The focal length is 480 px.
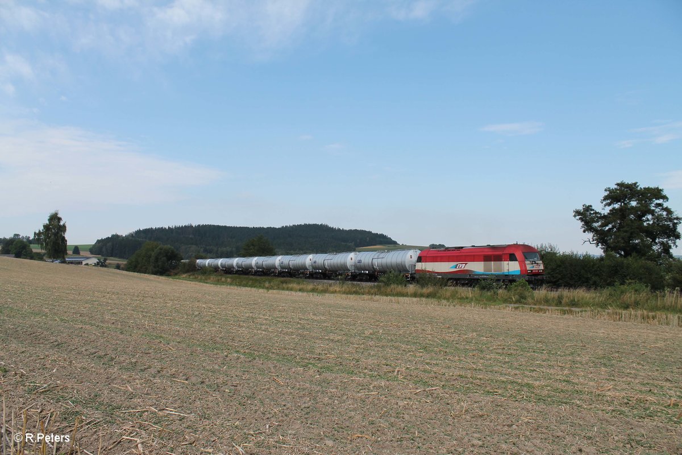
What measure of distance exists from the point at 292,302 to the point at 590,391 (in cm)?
1707

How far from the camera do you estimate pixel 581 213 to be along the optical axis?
56.0m

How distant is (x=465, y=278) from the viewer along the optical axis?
1569 inches

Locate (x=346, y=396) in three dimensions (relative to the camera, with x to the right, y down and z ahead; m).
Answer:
(0.09, 2.60, 7.35)

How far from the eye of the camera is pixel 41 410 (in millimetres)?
6348

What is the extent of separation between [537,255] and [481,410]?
3353cm

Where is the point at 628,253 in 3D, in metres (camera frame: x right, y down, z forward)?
(31.39, 2.89, 52.06)

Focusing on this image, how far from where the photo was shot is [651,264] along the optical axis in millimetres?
37281

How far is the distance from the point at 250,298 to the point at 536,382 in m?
18.8

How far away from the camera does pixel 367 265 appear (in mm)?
50406

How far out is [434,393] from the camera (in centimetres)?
764

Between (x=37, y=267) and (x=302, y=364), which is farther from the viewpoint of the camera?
(x=37, y=267)

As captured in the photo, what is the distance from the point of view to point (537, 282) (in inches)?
1527

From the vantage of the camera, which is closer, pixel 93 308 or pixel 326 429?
pixel 326 429

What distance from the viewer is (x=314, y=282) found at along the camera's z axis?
51562 mm

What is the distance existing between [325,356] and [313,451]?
15.0ft

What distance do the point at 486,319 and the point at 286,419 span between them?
13.5 m

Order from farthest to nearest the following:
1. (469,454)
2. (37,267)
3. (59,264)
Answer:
(59,264) > (37,267) > (469,454)

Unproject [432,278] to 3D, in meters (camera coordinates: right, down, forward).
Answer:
(7.04, 3.94, 36.53)

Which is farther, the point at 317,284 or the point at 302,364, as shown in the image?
the point at 317,284

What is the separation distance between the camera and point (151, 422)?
6.10 m

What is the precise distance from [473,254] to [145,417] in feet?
118

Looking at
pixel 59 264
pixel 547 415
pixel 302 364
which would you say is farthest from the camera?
pixel 59 264
